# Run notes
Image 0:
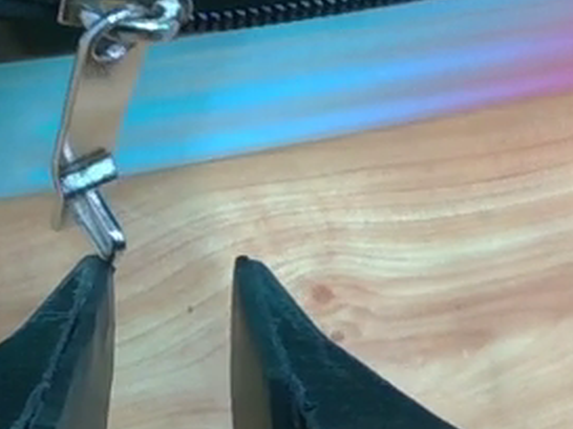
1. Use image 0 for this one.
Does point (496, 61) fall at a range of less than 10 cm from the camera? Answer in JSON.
{"estimate": false}
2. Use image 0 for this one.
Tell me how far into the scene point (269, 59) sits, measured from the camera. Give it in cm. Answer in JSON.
{"estimate_cm": 16.7}
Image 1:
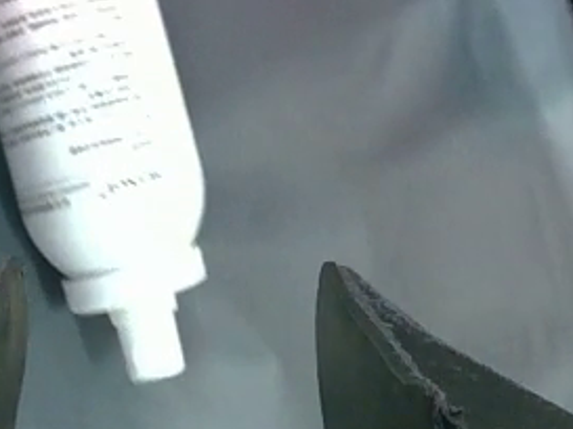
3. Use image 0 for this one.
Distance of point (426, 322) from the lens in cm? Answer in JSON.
{"estimate_cm": 23.9}
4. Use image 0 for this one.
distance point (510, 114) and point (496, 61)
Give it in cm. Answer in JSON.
{"estimate_cm": 6.0}
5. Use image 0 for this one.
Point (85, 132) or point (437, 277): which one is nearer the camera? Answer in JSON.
{"estimate": "point (85, 132)"}
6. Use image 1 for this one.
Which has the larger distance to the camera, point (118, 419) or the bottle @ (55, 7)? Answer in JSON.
{"estimate": "point (118, 419)"}
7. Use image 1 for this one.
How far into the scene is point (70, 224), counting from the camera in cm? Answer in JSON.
{"estimate_cm": 19.8}
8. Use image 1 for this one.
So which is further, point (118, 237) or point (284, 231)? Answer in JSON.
{"estimate": "point (284, 231)"}
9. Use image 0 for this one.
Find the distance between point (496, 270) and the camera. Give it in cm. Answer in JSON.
{"estimate_cm": 25.0}
